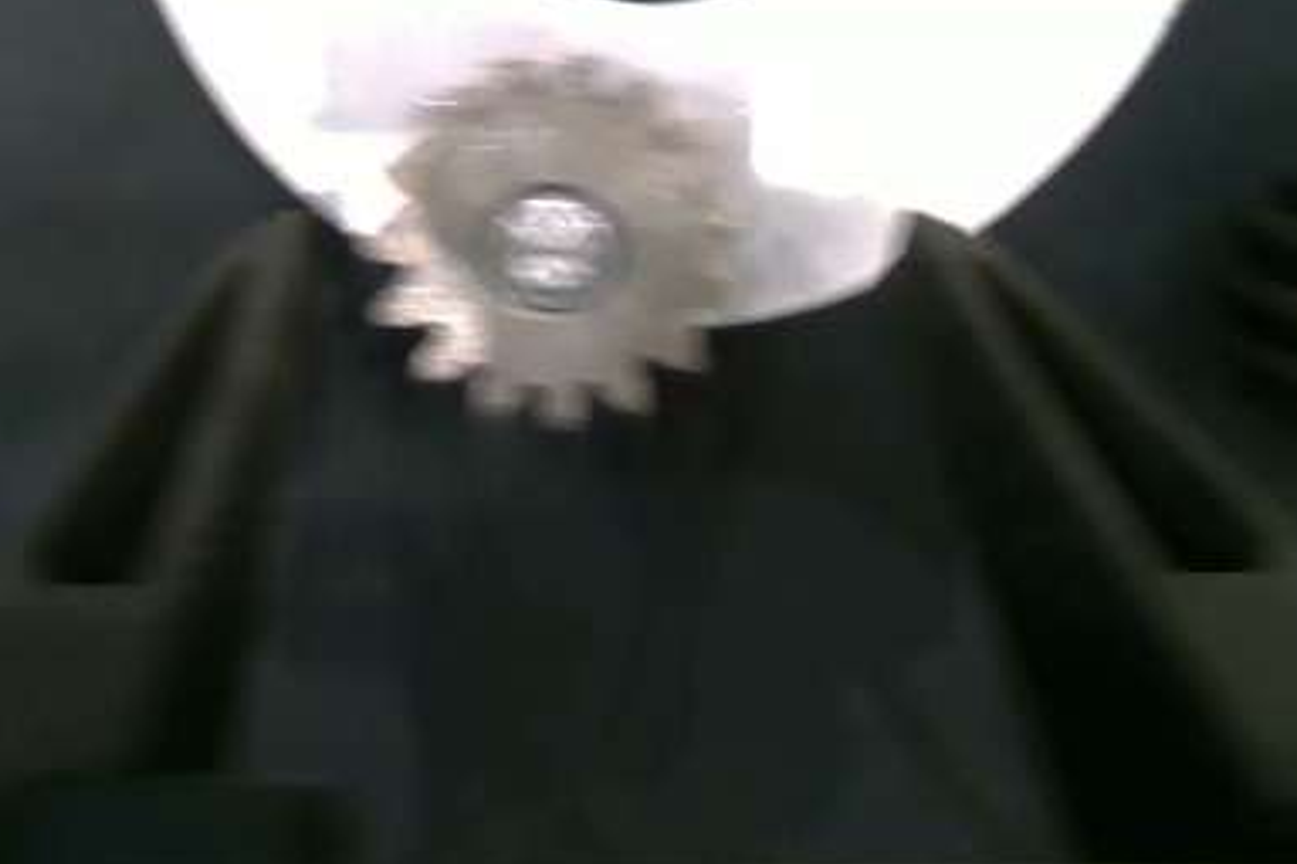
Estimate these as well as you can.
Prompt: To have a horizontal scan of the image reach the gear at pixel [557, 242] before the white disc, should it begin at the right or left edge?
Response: left

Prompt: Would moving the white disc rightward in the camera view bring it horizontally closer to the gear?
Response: no

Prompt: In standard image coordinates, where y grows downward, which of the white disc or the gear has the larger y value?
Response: the gear

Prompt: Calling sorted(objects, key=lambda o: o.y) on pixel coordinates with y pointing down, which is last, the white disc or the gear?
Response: the gear

